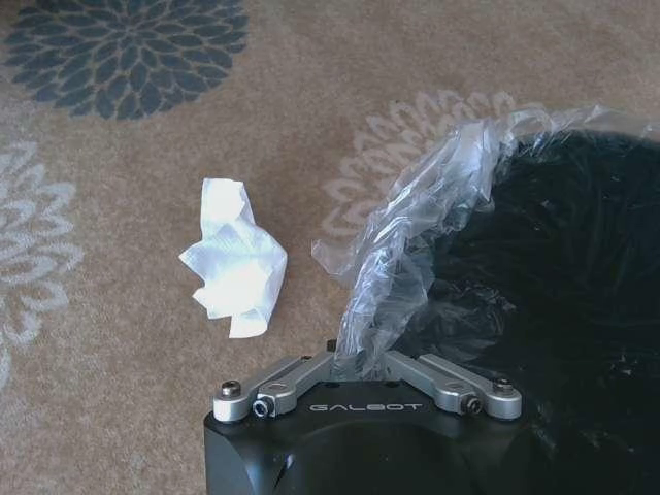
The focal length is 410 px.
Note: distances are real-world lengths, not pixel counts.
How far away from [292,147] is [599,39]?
590mm

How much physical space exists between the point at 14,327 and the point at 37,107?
32.9 centimetres

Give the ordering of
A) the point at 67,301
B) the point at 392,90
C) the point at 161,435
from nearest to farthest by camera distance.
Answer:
the point at 161,435 → the point at 67,301 → the point at 392,90

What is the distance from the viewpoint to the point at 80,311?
465 millimetres

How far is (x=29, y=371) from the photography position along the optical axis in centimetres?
43.5

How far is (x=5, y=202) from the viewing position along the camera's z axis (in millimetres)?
517

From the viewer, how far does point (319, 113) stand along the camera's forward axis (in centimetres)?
60.5

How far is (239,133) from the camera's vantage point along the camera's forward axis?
58.3cm

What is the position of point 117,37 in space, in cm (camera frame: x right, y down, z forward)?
(-34.7, -34.8, 65.0)

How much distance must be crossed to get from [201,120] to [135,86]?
0.124m

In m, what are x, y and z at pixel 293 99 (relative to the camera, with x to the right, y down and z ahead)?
(-0.058, -0.232, 0.614)

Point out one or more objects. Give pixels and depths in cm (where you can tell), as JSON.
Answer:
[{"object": "shiny clear bag", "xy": [411, 248]}, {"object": "crumpled white tissue", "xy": [234, 258], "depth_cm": 44.6}]

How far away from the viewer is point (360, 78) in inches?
25.16

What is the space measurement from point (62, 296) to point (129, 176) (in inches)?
6.89

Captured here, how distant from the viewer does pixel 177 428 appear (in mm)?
421

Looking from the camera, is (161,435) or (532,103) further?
(532,103)

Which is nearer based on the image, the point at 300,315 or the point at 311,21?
the point at 300,315

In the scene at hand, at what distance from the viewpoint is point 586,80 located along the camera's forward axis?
665mm
